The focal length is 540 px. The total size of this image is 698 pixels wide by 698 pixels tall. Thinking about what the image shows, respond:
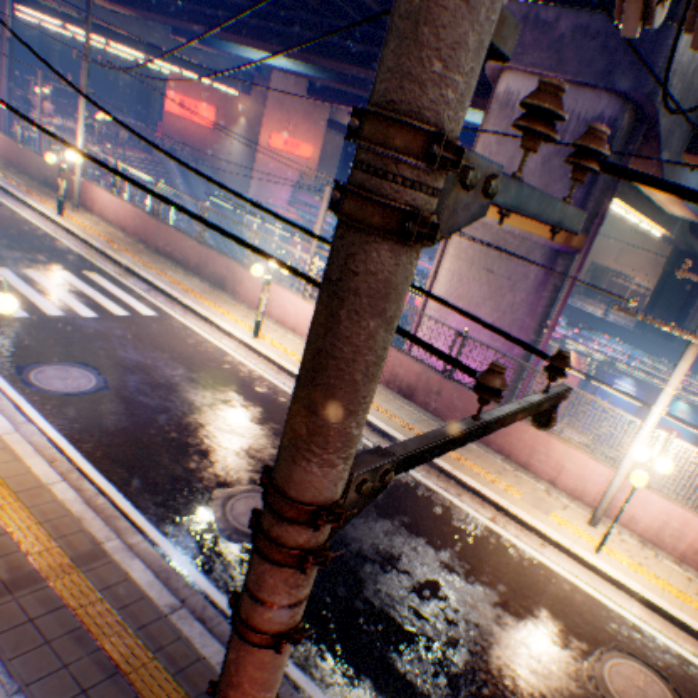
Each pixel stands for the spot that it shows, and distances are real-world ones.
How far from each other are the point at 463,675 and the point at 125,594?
4187mm

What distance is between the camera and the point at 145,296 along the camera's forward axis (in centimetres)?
1624

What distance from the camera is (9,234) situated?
1799cm

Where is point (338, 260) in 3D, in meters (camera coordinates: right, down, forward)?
(-0.02, -0.19, 1.24)

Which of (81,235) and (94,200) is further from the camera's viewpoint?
(94,200)

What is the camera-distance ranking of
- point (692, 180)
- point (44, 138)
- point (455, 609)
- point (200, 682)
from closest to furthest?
point (200, 682)
point (455, 609)
point (692, 180)
point (44, 138)

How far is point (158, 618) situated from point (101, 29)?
38082 mm

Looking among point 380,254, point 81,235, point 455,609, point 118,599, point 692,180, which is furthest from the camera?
point 81,235

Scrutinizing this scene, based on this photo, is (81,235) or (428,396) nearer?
(428,396)

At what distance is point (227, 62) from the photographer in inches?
1574

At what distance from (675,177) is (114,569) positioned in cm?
1647

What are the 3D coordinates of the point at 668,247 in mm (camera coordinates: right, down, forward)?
(28915, -8933, 47276)

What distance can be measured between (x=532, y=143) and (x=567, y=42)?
12979 millimetres

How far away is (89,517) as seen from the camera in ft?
23.1

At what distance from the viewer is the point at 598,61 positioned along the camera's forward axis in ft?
39.0

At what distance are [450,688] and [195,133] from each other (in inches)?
1945

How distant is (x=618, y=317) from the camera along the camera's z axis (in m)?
46.9

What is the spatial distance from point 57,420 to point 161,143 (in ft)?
141

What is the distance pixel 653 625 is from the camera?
800 cm

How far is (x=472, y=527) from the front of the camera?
30.8 feet

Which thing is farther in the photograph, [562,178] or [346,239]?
[562,178]

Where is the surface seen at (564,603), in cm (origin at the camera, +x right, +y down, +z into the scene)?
(354, 417, 800)

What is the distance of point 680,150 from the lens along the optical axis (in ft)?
46.4
